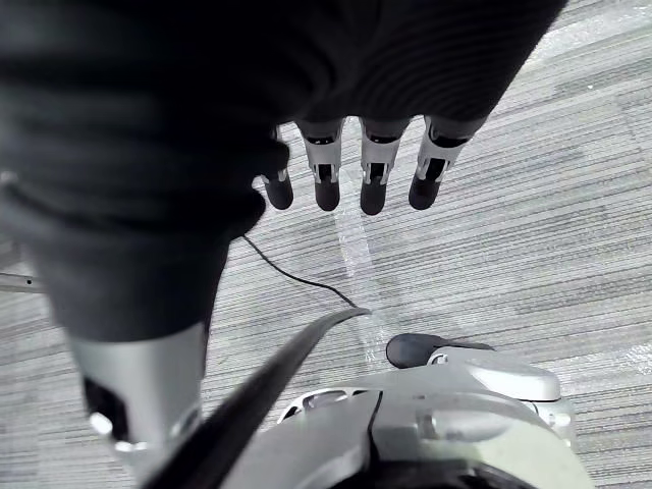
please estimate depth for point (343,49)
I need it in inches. The camera is 2.4 inches from point (343,49).
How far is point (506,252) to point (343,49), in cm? About 56.9 centimeters apart.
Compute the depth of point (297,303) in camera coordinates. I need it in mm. It's about 609 millimeters away.
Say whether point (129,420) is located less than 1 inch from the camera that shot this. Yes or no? No.
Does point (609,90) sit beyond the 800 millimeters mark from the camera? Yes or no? No.
